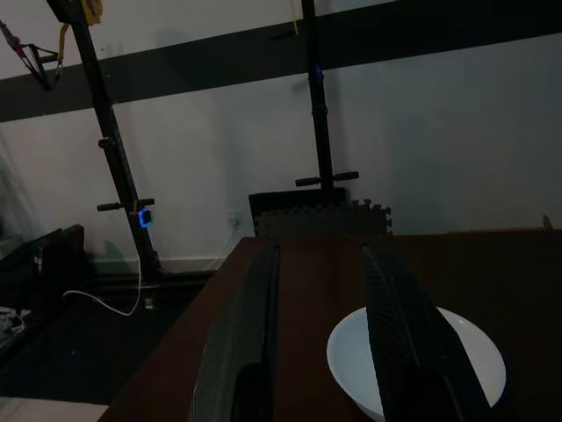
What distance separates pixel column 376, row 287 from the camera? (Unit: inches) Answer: Somewhere near 3.5 inches.
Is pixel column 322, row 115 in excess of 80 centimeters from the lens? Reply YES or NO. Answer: YES
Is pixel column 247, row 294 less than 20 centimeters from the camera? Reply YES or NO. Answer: YES
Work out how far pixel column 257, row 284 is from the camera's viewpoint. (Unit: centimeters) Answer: Estimated at 8.1 centimeters.
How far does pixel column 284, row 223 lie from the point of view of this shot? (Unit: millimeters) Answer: Roughly 1317 millimeters from the viewpoint.
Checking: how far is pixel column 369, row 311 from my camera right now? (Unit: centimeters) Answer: About 9.5 centimeters from the camera.
